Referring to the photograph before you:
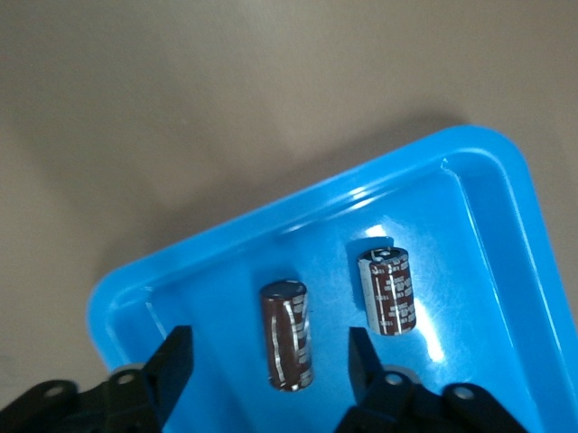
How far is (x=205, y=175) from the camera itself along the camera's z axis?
0.700ft

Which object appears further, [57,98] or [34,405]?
[57,98]

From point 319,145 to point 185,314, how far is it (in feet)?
0.453

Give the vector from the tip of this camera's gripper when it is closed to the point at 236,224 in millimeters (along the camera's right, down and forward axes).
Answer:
(-19, -60, 20)

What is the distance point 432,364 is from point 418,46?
0.204 meters

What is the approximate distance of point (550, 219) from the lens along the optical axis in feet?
0.722

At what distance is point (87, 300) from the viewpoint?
0.751ft

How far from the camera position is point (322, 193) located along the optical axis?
0.595ft

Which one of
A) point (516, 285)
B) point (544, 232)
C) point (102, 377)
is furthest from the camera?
point (102, 377)

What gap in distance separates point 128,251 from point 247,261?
76mm

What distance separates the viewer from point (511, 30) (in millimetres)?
199

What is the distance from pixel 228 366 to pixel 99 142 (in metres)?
0.166

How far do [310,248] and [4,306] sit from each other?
0.206m

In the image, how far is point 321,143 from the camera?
0.210 m

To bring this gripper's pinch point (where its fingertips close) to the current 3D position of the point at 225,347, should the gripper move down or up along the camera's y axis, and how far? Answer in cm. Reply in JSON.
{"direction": "down", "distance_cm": 2.3}

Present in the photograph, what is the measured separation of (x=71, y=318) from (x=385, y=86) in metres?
0.249

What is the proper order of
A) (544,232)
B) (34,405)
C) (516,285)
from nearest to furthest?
(34,405) < (544,232) < (516,285)

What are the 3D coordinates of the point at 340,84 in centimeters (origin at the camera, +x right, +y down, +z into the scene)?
(2.8, -8.0, 20.4)

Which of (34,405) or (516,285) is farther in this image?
(516,285)

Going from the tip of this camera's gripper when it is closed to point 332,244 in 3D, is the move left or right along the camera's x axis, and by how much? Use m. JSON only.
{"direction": "right", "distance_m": 0.036}

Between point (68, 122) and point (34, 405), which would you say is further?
point (68, 122)

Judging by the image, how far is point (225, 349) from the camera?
9.21 inches

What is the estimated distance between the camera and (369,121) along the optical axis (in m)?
0.208

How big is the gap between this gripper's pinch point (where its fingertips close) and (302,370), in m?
0.053

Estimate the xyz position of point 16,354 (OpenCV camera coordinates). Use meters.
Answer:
(-0.187, 0.092, 0.236)

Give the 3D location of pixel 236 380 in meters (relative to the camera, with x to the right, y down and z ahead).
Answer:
(-0.038, 0.110, 0.239)

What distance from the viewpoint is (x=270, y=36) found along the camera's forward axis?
199 millimetres
